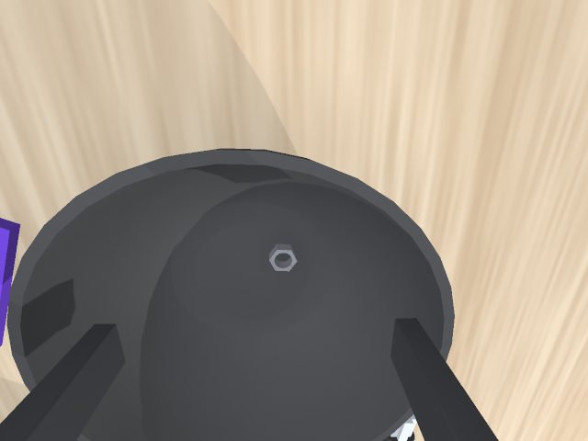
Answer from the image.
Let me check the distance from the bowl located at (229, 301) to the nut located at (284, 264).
0.03m.
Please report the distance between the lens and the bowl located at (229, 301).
0.14m.
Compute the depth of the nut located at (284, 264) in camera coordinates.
0.13m.
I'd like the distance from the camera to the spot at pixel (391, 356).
0.10m.
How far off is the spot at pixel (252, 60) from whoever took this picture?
0.10m.
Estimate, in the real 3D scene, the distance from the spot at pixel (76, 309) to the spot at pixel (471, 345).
0.18m.
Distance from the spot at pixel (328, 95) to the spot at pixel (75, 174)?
0.09m.
